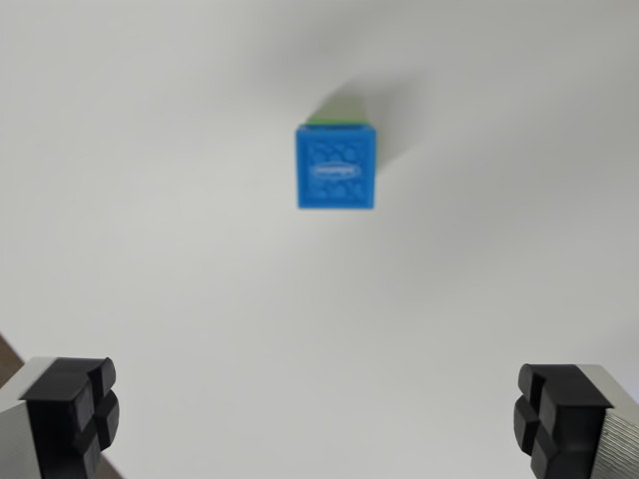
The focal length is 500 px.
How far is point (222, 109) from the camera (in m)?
0.434
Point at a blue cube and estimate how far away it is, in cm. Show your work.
Position in the image: (335, 154)
Edges: (298, 166), (374, 166)
Span in the image = 374 - 298 = 76 px
Real span ≈ 5.2 cm
Distance from the camera = focal length * real span / span in the image = 500 * 5.2 / 76 = 34.2 cm
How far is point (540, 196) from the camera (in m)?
0.450
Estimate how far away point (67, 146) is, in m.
0.448
